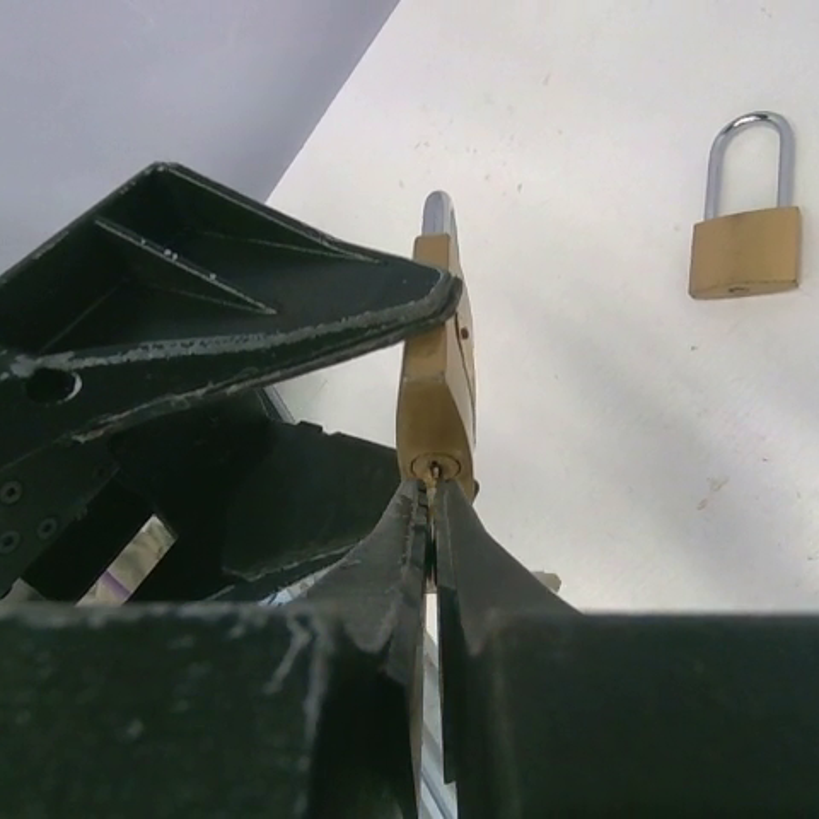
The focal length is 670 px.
the brass padlock @ (746,255) width = 1.9 inches
depth at the brass padlock @ (746,255) = 14.4 inches
